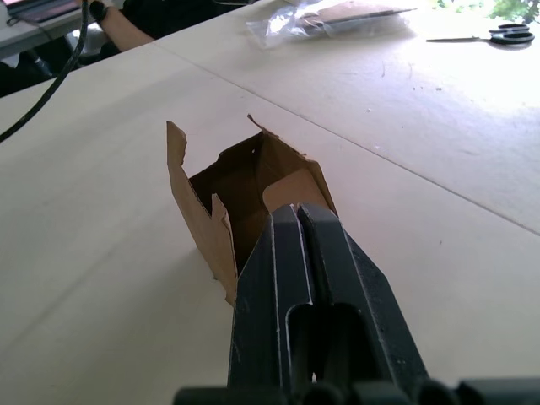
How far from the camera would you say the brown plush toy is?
I don't see the brown plush toy anywhere in the frame.
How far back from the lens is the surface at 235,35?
0.561 m
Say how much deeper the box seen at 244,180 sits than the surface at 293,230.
0.144 m
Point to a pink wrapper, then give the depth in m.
I can't tell, because I don't see any pink wrapper.
